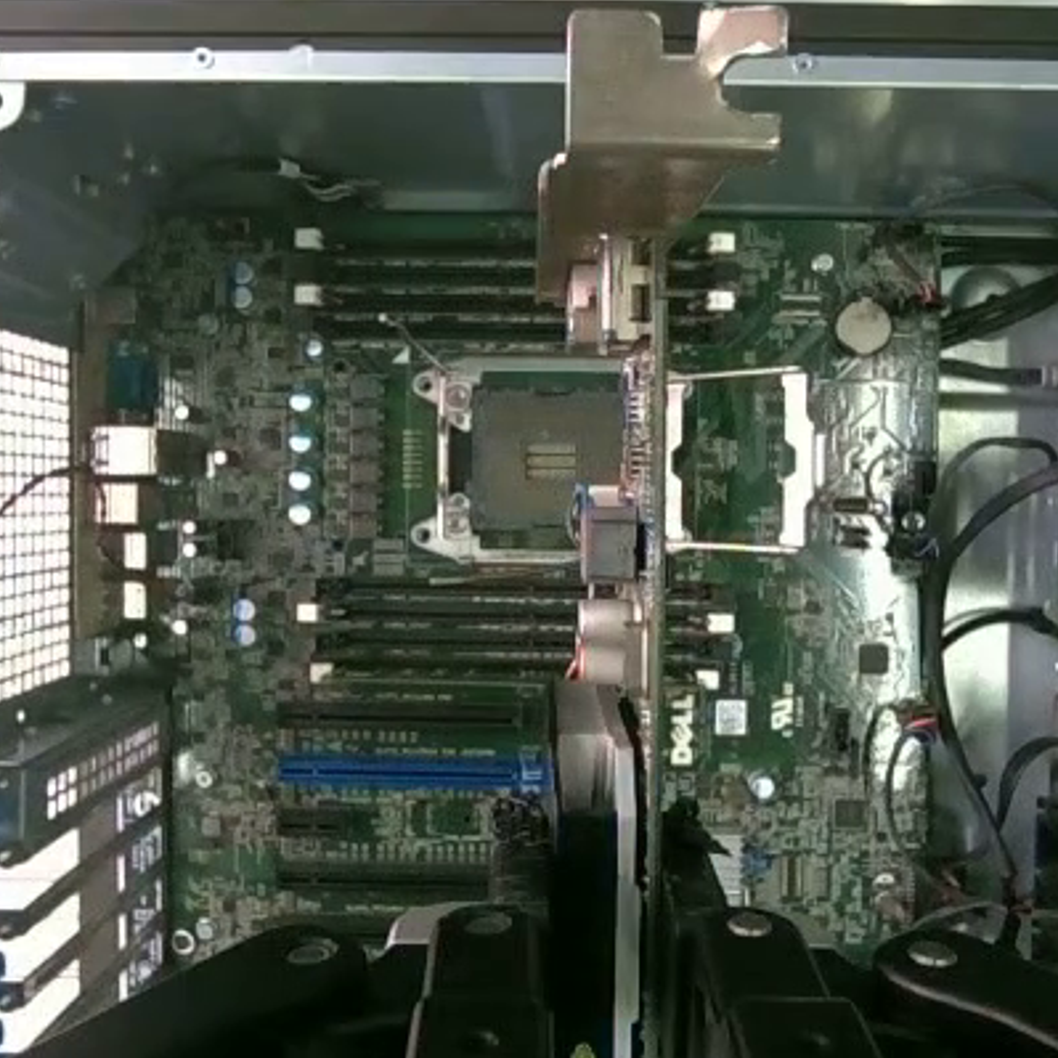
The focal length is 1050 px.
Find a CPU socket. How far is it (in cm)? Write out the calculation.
Position in the image: (529, 422)
Endpoints: (515, 563), (519, 359)
Span in the image = √((519 − 515)² + (563 − 359)²) = 204 px
Physical span ≈ 7.5 cm
Depth = focal length × physical span ÷ span in the image = 1050 × 7.5 ÷ 204 = 38.6 cm
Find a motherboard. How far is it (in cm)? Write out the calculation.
Position in the image: (346, 539)
Endpoints: (117, 582), (913, 582)
Span in the image = 913 − 117 = 796 px
Physical span ≈ 29.1 cm
Depth = focal length × physical span ÷ span in the image = 1050 × 29.1 ÷ 796 = 38.4 cm
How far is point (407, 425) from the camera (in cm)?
38.7
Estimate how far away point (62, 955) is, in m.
0.313
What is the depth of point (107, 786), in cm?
34.0
